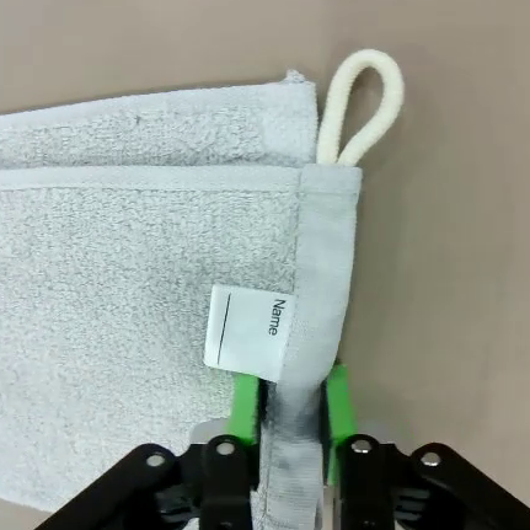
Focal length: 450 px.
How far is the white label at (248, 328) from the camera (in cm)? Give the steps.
Physical size ≈ 2.8 cm
Edge pixels: (242, 372), (254, 289)
Apparent size = √((254 - 242)² + (372 - 289)²) = 84 px
Distance from the camera = focal length · physical size / apparent size = 450 · 2.8 / 84 = 15.0 cm
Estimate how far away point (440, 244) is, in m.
0.137
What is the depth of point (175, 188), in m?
0.134
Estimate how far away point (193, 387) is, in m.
0.157
